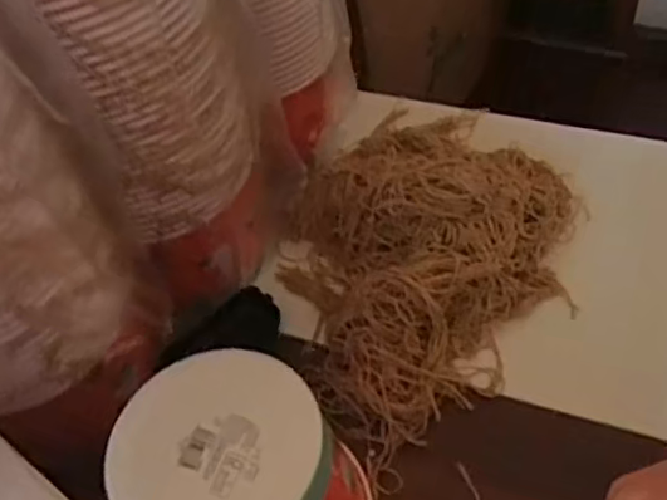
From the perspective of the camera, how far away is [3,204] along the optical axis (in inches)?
15.46

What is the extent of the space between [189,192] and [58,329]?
14.1 centimetres

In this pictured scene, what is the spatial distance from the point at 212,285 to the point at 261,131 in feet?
0.49

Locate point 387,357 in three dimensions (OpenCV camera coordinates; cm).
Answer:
(4.5, 9.0, 60.0)

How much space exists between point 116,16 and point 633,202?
536mm

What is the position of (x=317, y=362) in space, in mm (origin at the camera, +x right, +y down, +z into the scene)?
(-14, 100, 644)

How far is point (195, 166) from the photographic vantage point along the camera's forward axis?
0.54 metres

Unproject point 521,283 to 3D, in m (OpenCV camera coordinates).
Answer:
(0.171, 0.030, 0.647)

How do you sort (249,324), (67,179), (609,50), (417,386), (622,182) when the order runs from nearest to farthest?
1. (67,179)
2. (417,386)
3. (249,324)
4. (622,182)
5. (609,50)

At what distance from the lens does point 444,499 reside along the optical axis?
1.794ft

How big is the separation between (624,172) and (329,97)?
319 mm

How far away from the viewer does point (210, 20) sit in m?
0.50

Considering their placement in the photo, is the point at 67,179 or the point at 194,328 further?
the point at 194,328

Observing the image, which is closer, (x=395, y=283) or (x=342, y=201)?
(x=395, y=283)

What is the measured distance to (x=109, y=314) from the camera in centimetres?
48.6

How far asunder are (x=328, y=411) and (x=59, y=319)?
0.781 ft

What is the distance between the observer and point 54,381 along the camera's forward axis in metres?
0.49

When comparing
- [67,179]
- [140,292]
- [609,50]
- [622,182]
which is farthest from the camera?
[609,50]

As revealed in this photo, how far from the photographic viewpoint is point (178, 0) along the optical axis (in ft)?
1.51

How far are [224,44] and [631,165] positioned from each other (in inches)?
17.95

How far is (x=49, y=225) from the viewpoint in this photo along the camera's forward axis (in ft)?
1.38

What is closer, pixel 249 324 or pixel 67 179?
pixel 67 179

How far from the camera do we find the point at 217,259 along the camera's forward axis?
658mm
